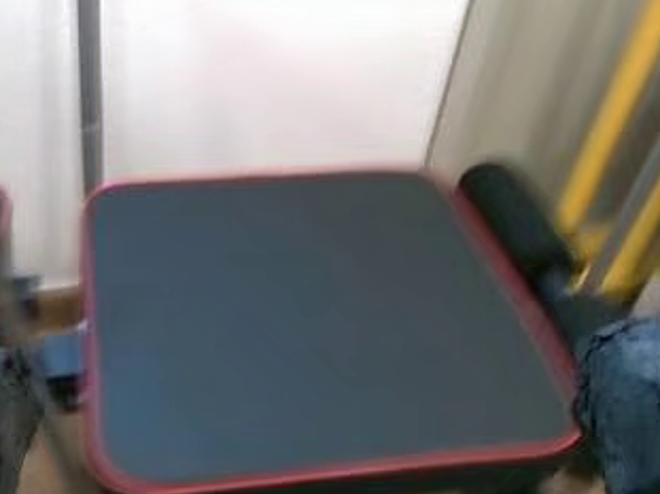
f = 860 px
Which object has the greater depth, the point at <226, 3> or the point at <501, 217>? the point at <226, 3>
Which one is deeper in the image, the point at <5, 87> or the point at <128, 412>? the point at <5, 87>
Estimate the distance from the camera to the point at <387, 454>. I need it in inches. 18.9 inches
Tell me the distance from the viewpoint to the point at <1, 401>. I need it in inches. 3.6 inches
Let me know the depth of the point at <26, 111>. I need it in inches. 36.1 inches
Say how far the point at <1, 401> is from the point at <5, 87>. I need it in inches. 34.5 inches
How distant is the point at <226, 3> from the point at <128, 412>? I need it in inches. 21.7 inches
